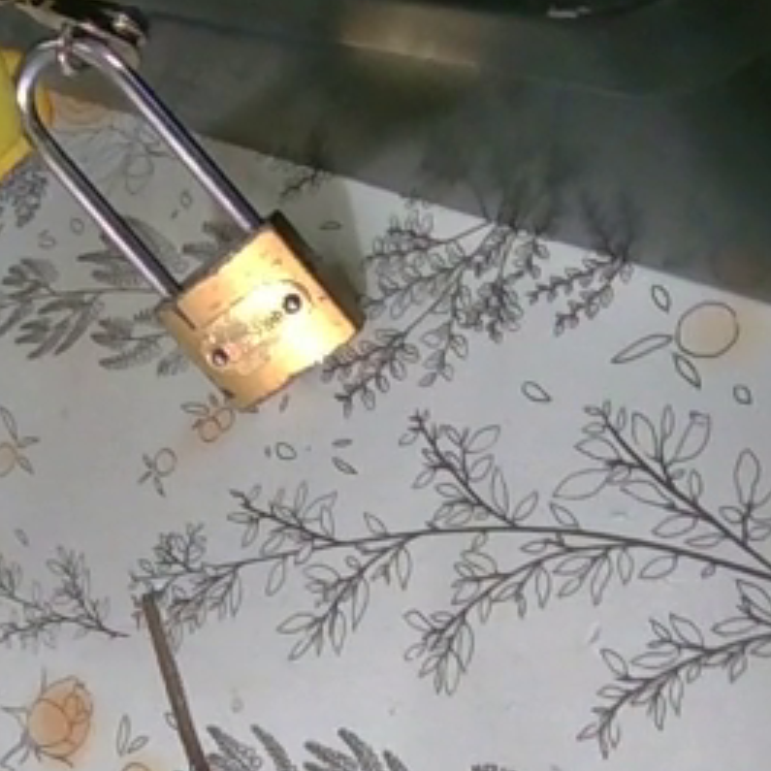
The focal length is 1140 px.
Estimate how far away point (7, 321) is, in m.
0.279
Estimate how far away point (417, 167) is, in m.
0.185
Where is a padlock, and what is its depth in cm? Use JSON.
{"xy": [260, 321], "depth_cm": 20.1}
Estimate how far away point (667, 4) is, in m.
0.093
